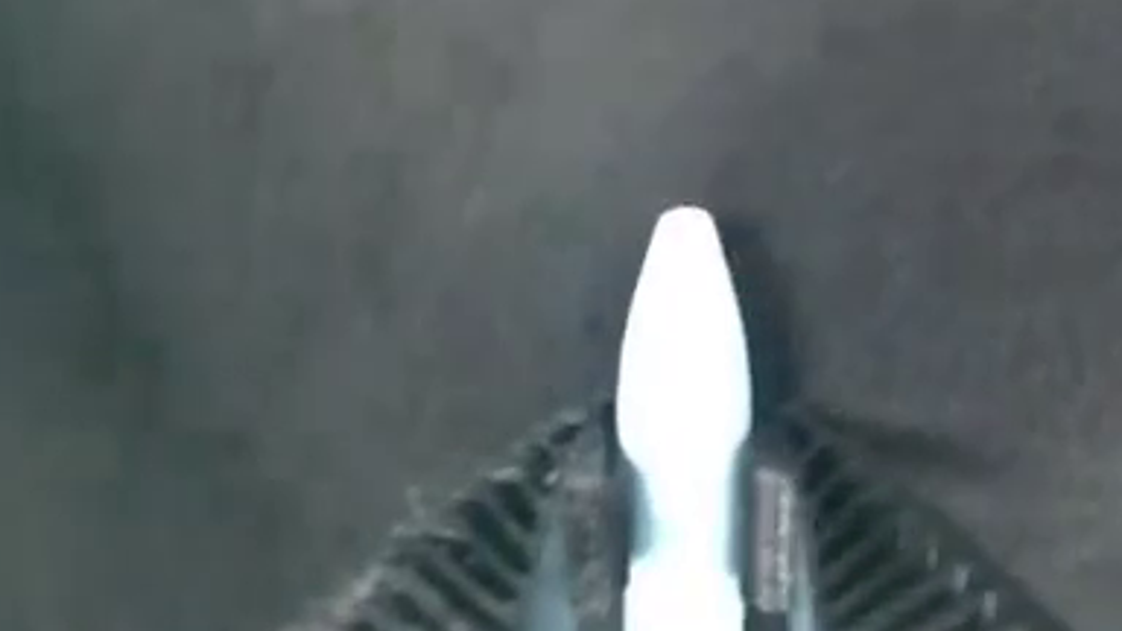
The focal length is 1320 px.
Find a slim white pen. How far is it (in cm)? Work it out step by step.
Position in the image: (685, 387)
Opposite edges: (626, 600), (740, 600)
Size in pixels = 740 - 626 = 114 px
True size: about 1.1 cm
Depth = focal length * true size / size in pixels = 1320 * 1.1 / 114 = 12.7 cm
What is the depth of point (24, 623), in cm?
14.2
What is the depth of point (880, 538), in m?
0.106
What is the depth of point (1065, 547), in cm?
13.0
